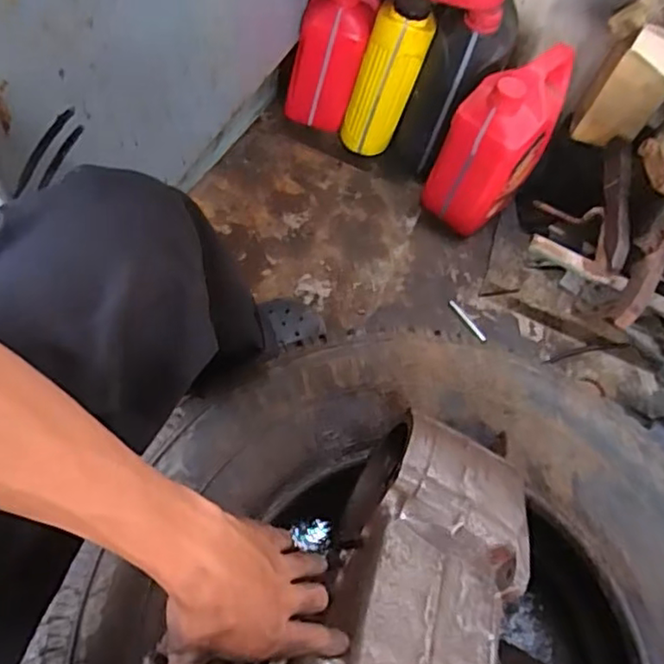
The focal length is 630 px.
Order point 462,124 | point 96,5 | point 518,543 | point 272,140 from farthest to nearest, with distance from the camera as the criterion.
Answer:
point 272,140 > point 462,124 > point 518,543 > point 96,5

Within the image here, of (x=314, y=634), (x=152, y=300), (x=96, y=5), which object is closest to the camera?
(x=152, y=300)

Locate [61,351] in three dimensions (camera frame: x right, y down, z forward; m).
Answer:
(-0.156, 0.011, 0.353)

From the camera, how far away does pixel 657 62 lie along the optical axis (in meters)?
0.878

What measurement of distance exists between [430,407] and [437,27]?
59.1cm

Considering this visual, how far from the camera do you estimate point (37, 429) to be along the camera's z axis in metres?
0.307

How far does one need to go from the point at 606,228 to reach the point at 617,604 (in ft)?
1.705

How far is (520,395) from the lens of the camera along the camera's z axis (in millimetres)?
747

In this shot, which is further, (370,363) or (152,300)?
(370,363)

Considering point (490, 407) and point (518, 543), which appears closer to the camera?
point (518, 543)

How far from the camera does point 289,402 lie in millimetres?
690

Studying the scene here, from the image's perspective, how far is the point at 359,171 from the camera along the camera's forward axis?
1.111 meters

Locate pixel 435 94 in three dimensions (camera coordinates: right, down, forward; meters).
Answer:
(0.168, -0.390, 1.011)

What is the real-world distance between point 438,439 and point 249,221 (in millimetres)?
548

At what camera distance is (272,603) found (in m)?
0.422

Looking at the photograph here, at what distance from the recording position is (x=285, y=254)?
100.9 centimetres

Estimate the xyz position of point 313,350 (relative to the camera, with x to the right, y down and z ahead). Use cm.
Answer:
(-2.4, 2.0, 73.5)

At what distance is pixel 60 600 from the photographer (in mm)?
583

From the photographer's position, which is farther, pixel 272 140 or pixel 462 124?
pixel 272 140

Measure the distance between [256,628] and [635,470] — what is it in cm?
46.2

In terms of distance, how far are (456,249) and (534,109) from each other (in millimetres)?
267

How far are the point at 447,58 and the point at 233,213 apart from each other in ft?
1.380

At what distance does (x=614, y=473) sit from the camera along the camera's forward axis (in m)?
0.690
